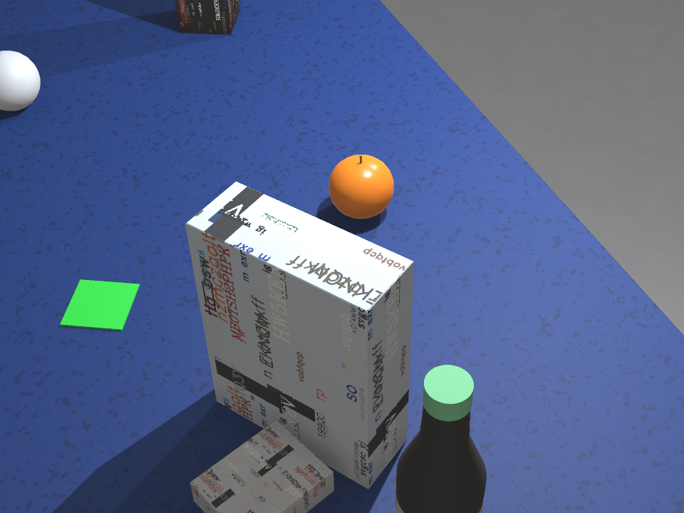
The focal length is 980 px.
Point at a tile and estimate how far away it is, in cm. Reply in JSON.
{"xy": [100, 305], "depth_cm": 96.1}
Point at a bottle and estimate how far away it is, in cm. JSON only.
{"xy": [442, 451], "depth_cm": 61.1}
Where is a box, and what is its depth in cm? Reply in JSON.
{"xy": [265, 477], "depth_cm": 78.3}
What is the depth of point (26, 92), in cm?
117.5
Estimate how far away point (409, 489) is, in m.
0.638
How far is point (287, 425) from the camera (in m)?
0.822
